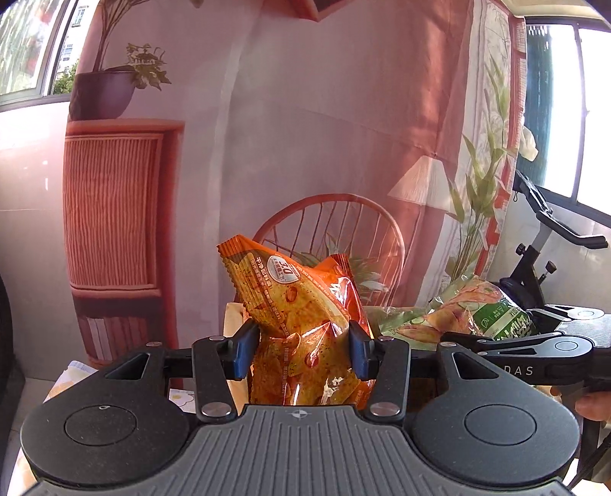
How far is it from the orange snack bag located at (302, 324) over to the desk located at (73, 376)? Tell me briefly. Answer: Approximately 46.5 centimetres.
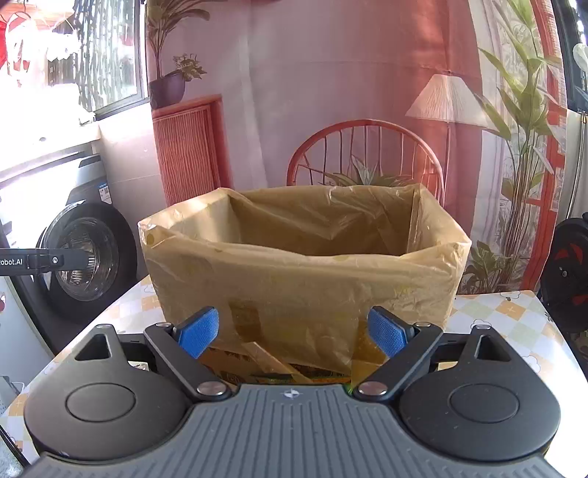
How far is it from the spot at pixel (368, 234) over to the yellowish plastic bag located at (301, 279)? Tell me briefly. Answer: Approximately 19.3 centimetres.
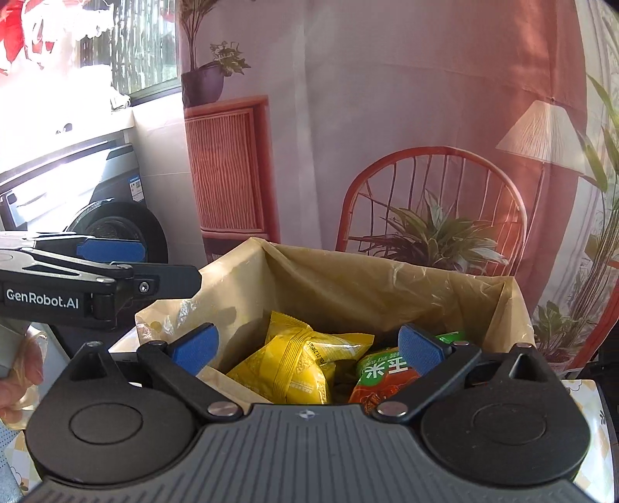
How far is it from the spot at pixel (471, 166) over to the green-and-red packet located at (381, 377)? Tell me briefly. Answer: Approximately 42.7 centimetres.
